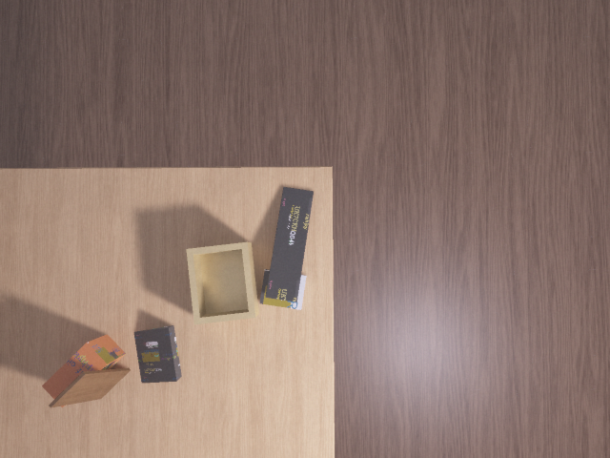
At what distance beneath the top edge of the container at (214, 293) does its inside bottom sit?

53 millimeters

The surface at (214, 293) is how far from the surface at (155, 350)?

119 millimeters

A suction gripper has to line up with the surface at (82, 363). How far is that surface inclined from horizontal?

0°

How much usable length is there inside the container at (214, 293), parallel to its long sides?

89 millimeters

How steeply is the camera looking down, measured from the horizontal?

88°

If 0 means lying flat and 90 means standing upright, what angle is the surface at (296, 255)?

12°

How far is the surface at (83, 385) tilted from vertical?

12°

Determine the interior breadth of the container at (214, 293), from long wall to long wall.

69 millimeters

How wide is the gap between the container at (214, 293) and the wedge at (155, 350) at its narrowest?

43 millimeters

